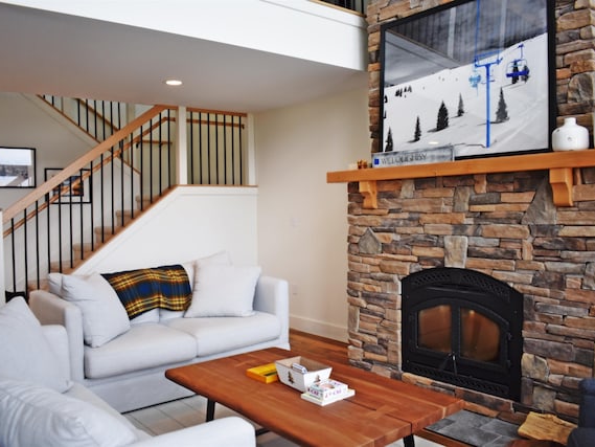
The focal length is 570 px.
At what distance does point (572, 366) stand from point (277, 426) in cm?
179

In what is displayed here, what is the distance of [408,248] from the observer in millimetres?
3958

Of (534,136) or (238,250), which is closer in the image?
(534,136)

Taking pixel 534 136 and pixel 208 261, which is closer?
pixel 534 136

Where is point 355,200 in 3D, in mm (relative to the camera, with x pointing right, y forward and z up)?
(438, 4328, 176)

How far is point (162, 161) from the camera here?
7.80 metres

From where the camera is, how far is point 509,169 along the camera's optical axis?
3241mm

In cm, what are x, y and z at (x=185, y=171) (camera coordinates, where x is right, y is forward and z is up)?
(-118, 594, 55)

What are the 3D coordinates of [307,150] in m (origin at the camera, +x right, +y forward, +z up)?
(0.11, 5.77, 0.75)

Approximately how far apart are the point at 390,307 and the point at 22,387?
2.85 metres

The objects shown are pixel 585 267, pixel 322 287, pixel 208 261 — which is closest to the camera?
pixel 585 267

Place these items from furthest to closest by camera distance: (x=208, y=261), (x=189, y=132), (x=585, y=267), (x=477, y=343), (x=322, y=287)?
(x=189, y=132), (x=322, y=287), (x=208, y=261), (x=477, y=343), (x=585, y=267)

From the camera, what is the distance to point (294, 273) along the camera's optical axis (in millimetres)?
5969

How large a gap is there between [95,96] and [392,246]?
127 inches

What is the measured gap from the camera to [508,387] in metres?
3.44

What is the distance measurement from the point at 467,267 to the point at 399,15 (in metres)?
1.87

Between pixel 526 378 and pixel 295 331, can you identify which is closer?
pixel 526 378

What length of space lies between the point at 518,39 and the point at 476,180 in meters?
0.86

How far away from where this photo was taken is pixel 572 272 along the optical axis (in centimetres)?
311

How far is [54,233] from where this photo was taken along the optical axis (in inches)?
262

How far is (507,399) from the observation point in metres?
3.44

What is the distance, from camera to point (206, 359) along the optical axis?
3919mm

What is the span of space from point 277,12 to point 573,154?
7.12ft
